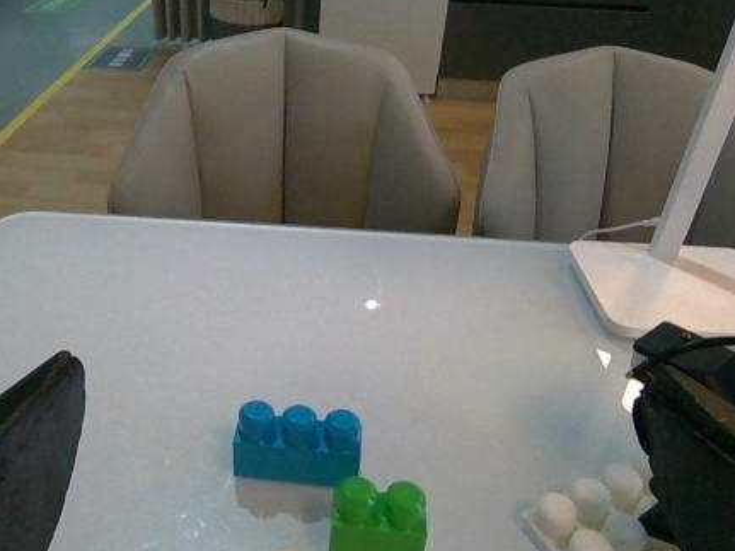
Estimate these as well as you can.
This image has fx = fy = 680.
Q: How far off is the spot at pixel (384, 139) from whoever took this picture?
[A] 92.9 cm [B] 184.1 cm
A: [A]
Q: depth of the spot at pixel (382, 502)
[A] 21.3 cm [B] 45.6 cm
A: [B]
Q: How far away does the spot at pixel (435, 420) sit from the point where this was shot?
[A] 59.6 cm [B] 104.2 cm [C] 182.0 cm [D] 318.0 cm
A: [A]
Q: What's the camera depth reading for the spot at pixel (353, 417)?
[A] 104.8 cm [B] 50.5 cm [C] 72.8 cm
A: [B]
Q: Let me know the depth of the spot at pixel (556, 69).
[A] 95.0 cm [B] 281.2 cm [C] 163.5 cm [D] 483.9 cm
A: [A]
